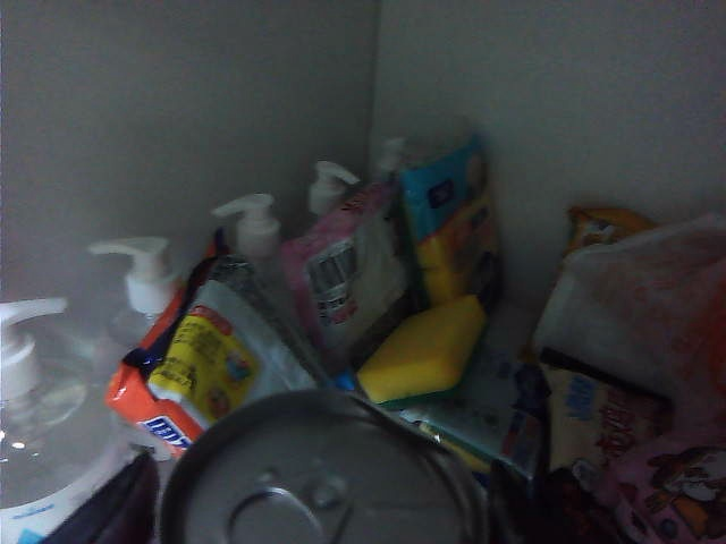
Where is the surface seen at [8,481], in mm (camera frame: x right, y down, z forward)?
(-171, 100, 243)

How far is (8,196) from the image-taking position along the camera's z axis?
26.0cm

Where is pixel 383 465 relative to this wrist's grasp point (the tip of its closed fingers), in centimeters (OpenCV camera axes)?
(1.2, -0.1, 0.1)

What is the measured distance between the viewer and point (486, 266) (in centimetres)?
49.3

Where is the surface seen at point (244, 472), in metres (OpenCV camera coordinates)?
(-0.023, 0.036, 0.093)

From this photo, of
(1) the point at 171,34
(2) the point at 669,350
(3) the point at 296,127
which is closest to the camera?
(1) the point at 171,34

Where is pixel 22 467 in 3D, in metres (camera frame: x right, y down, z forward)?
(-0.166, 0.094, 0.246)

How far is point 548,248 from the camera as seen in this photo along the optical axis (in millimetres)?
500

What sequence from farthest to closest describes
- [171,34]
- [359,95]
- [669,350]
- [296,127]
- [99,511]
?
[359,95]
[296,127]
[669,350]
[171,34]
[99,511]

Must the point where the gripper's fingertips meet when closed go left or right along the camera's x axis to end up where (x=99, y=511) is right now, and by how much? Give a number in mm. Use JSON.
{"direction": "left", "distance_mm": 32}

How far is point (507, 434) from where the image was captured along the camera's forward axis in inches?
12.99

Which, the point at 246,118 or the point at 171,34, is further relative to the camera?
the point at 246,118

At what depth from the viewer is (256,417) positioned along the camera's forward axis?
100 mm

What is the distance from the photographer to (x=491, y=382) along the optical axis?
371 mm

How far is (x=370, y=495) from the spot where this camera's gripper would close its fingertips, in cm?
1.0

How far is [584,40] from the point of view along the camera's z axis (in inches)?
16.59

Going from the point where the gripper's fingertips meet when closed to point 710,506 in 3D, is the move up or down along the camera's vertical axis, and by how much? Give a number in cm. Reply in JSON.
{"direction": "down", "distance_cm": 7.3}

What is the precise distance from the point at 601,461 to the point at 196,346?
0.244m

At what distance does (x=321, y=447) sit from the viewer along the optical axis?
0.098m

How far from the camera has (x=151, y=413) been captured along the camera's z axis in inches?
9.14

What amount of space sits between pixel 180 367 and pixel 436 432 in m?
0.166

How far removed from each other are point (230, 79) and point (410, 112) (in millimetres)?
219

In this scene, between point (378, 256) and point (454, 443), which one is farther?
point (378, 256)

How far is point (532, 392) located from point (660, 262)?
13.5 centimetres

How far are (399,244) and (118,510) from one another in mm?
366

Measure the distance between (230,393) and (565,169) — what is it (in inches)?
13.95

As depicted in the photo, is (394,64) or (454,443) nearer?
(454,443)
